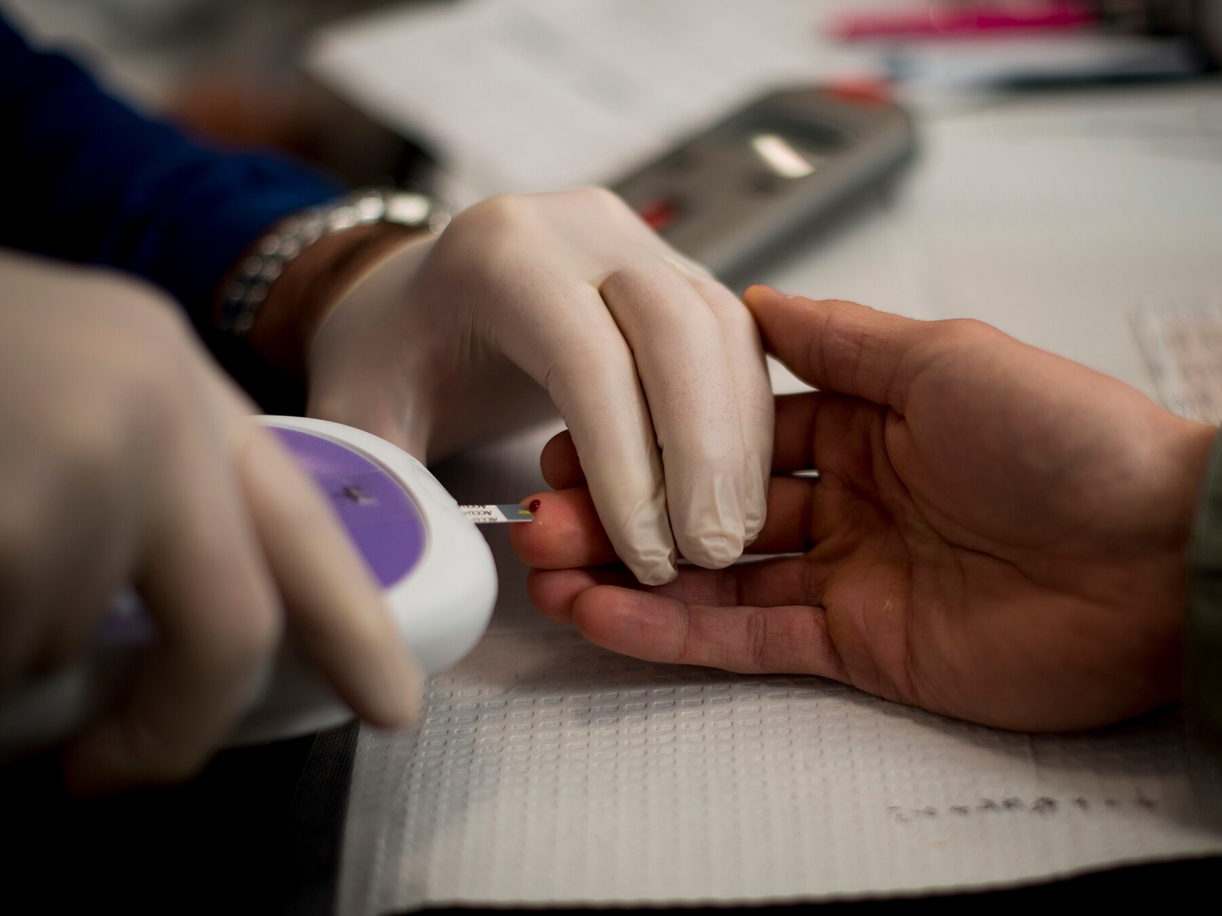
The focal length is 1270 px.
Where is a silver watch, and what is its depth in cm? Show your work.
Pixel: (314, 230)
Endpoints: (222, 292), (428, 197)
Apparent size = sqrt((428 - 222)^2 + (292 - 197)^2) = 227 px
Physical size: about 7.8 cm
Distance = focal length * physical size / apparent size = 1270 * 7.8 / 227 = 43.6 cm
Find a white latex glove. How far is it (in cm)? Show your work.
Pixel: (584, 352)
Endpoints: (365, 279), (767, 453)
Apparent size = sqrt((767 - 365)^2 + (453 - 279)^2) = 438 px
Physical size: about 11.6 cm
Distance = focal length * physical size / apparent size = 1270 * 11.6 / 438 = 33.6 cm
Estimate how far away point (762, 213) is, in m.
0.45
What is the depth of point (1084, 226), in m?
0.48
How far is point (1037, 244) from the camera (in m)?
0.47
